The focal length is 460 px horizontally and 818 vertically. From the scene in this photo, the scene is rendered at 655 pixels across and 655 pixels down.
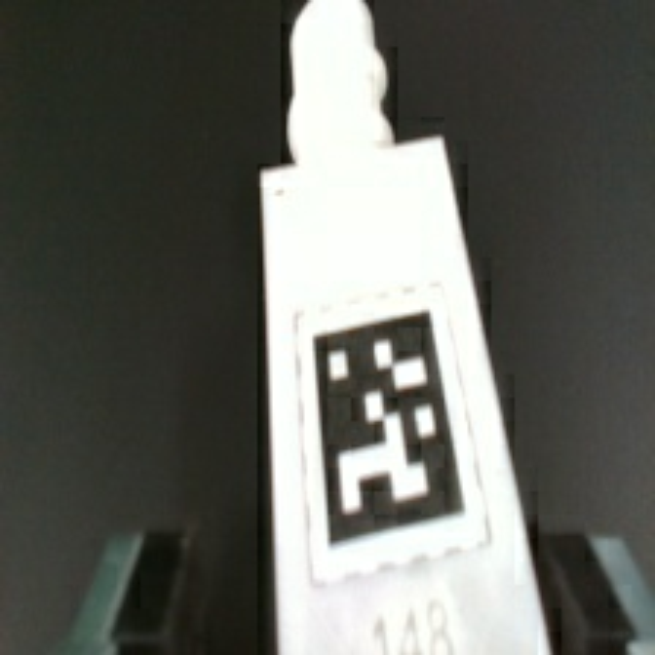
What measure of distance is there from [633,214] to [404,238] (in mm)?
82

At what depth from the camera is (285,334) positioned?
2.98 inches

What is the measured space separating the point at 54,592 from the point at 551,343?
0.12 m

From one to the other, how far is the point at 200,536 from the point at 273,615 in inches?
0.75

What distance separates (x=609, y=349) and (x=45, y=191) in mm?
152

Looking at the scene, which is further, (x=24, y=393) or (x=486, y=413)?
(x=24, y=393)

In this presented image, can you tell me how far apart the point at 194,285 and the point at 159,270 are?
0.033 ft

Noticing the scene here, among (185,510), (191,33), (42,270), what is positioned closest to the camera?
(185,510)

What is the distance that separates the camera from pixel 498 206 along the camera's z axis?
0.417 ft

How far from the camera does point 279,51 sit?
0.486 ft

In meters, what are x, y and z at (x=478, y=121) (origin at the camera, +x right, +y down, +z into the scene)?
(0.043, -0.033, 0.137)

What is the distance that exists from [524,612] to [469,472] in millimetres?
13

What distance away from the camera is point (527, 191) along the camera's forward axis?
12.9 cm

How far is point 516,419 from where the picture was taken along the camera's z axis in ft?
0.35

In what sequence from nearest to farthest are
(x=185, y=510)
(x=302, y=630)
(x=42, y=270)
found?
1. (x=302, y=630)
2. (x=185, y=510)
3. (x=42, y=270)

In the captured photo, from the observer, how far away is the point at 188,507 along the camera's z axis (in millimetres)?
102

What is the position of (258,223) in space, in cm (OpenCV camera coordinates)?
(-2.0, -1.5, 12.7)

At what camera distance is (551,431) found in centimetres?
10.7

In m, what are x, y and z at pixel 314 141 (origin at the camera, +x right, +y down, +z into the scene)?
(-0.004, -0.022, 0.100)

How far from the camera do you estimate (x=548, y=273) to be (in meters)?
0.12

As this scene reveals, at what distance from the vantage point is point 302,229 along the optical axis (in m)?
0.08

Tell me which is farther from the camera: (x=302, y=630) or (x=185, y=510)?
(x=185, y=510)

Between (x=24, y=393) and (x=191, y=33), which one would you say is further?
(x=191, y=33)
